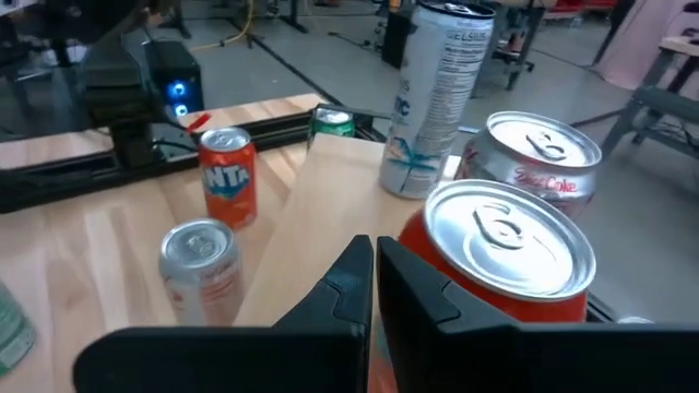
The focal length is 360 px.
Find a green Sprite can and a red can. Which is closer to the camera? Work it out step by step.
Green Sprite can: at (331, 121), depth ≈ 47.8 cm
Red can: at (226, 149), depth ≈ 40.0 cm
Compare the depths: 40.0 < 47.8
Answer: red can
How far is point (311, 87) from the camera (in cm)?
297.8
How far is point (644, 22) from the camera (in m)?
3.329
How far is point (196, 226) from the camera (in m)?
0.298
